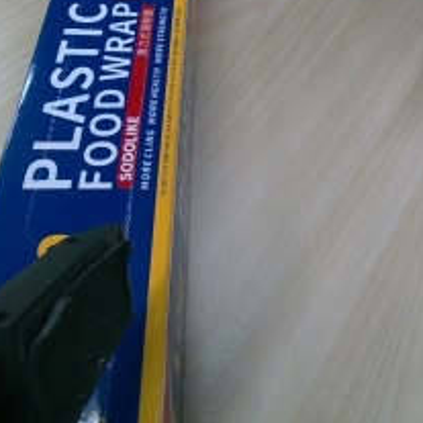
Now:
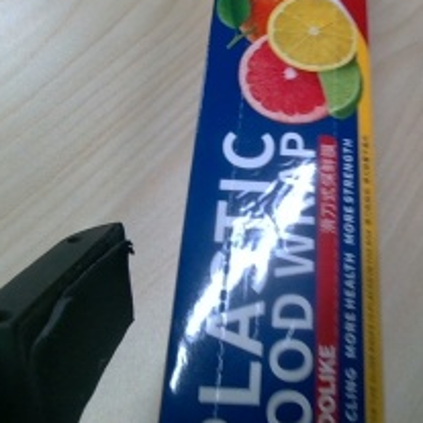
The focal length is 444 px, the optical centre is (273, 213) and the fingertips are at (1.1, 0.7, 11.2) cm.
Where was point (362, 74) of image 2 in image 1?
out of view
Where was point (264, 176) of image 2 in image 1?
[98, 26]
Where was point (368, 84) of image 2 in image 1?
out of view
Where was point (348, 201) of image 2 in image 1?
[160, 40]
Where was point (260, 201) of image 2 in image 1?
[93, 40]
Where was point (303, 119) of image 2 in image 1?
out of view
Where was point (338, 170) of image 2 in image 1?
[154, 23]
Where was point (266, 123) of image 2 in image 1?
out of view
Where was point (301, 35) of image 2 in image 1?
out of view
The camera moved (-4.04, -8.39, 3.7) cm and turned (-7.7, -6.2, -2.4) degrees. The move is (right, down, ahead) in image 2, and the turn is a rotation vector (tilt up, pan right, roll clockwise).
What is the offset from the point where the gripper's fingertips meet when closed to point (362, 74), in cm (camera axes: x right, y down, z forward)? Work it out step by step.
In image 1: out of view, so can't triangulate
Depth by eye ≈ 13.6 cm
Right of the camera = (x - centre x) × depth / focal length = (362 - 273) × 13.6 / 444 = 2.7 cm
Down from the camera = (y - centre y) × depth / focal length = (74 - 213) × 13.6 / 444 = -4.3 cm
Offset = (right, down, depth) - fingertips = (2.7, -4.3, 13.6) - (1.1, 0.7, 11.2) = (1.6, -5.0, 2.4) cm
Is that point where the fingertips would close? no
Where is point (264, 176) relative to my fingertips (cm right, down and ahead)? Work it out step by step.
In image 1: (98, 26)
Lens distortion: small
With the camera's turn undone = (98, 26) rotated by (7.7, 6.2, 2.4) degrees = (151, -47)
Shift in y = -47 - 176 = -223 px
Pixels from centre = -47 - 213 = -260 px
Depth = (focal length × move down - pixels from centre × move ahead) / shift = (444 × (-8.39) - (-260) × 3.7) / (-223) = (-3725.16 - (-962)) / (-223) = -2763.16 / (-223) = 12.4 cm
Right of the camera = (x - centre x) × depth / focal length = (264 - 273) × 12.4 / 444 = -0.3 cm
Down from the camera = (y - centre y) × depth / focal length = (176 - 213) × 12.4 / 444 = -1.0 cm
Offset = (right, down, depth) - fingertips = (-0.3, -1.0, 12.4) - (1.1, 0.7, 11.2) = (-1.4, -1.7, 1.2) cm
Is that point where the fingertips would close? no
